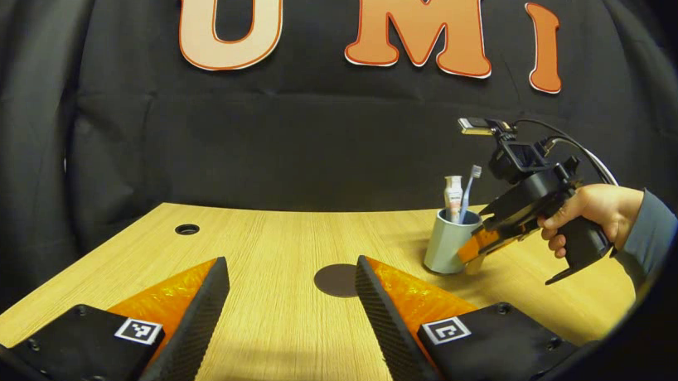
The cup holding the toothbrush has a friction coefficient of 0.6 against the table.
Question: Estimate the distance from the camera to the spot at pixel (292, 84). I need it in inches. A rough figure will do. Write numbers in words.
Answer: twenty-two inches

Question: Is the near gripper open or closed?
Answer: The near gripper is open.

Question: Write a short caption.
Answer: A hand-held gripper reaches a toothbrush cup on a wooden table.

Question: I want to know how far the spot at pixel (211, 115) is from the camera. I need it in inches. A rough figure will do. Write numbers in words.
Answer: twenty-three inches

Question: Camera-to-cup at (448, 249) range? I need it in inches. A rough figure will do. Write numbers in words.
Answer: seventeen inches

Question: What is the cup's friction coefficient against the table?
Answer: The cup's friction coefficient against the table is 0.6.

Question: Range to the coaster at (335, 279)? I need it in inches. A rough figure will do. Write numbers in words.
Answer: seventeen inches

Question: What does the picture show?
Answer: A gripper's view of a wooden table where a person uses another hand-held gripper near a cup holding a toothbrush and a tube, in front of a dark cloth with large letters.

